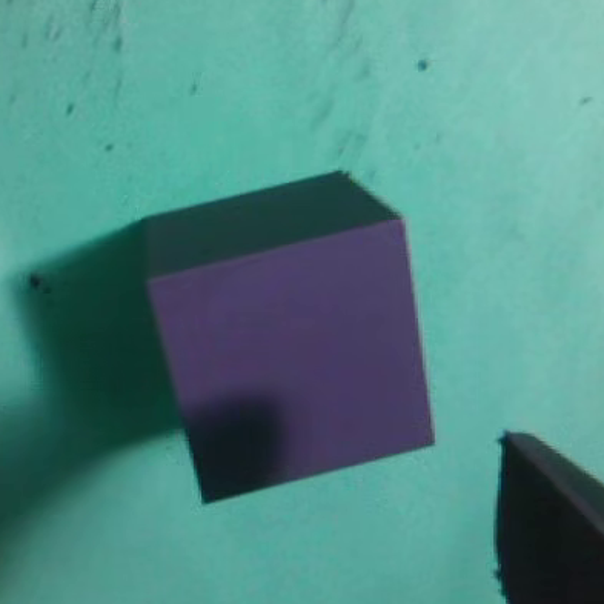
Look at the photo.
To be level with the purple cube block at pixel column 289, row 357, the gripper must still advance 47 mm.
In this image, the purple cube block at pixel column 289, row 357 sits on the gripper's right.
